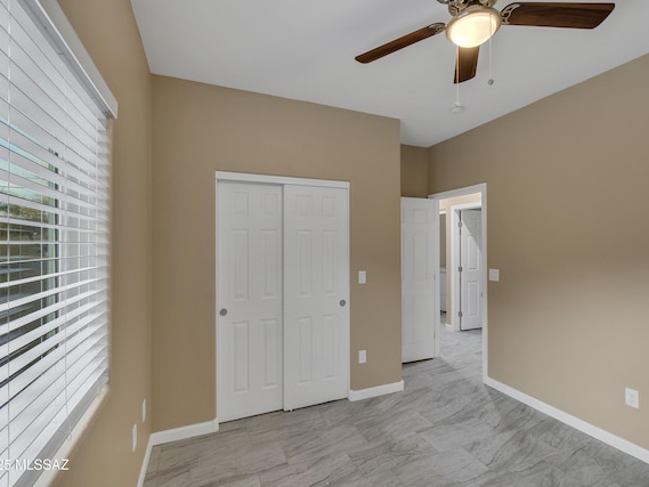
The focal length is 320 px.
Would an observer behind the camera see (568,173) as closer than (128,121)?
No

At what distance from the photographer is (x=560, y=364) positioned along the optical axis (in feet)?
8.50

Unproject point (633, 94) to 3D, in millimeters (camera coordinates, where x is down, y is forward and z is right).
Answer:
(-1045, 2141, 2165)

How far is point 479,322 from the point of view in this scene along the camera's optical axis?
5230 mm

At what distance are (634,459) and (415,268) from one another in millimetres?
2347

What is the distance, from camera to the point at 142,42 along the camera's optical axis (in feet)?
6.66

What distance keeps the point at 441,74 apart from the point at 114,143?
221cm

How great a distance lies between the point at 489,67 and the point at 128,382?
3032 millimetres

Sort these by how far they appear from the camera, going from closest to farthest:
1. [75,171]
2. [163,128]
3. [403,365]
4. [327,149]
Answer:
1. [75,171]
2. [163,128]
3. [327,149]
4. [403,365]

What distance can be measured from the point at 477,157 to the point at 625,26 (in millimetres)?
1630

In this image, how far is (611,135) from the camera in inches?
89.4

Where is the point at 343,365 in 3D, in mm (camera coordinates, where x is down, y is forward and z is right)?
(1149, 2976, 189)

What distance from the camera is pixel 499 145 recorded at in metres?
3.15

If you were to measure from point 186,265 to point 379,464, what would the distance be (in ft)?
6.46

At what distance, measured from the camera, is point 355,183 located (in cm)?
301

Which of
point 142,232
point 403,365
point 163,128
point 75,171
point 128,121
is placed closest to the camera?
point 75,171

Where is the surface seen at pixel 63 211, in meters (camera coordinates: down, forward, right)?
(-0.09, 0.95, -0.76)

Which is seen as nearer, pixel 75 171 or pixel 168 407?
pixel 75 171

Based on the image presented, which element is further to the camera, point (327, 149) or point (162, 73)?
point (327, 149)

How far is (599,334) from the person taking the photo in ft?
7.67

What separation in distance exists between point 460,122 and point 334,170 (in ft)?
4.94

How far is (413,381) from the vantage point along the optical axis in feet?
10.9

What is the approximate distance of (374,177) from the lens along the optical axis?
309 centimetres
